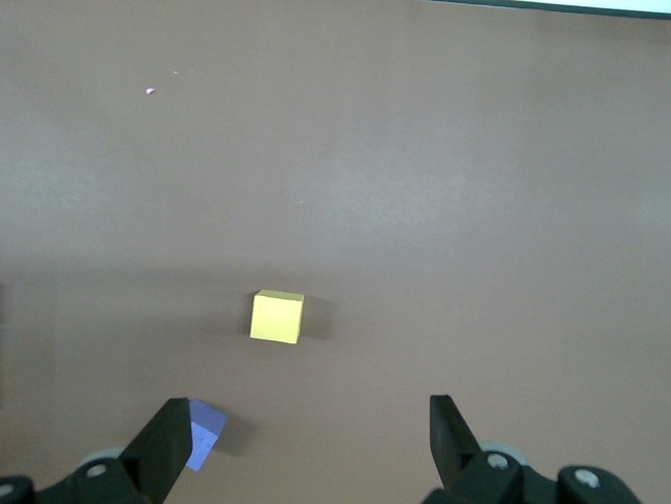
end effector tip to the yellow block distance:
39.4 centimetres
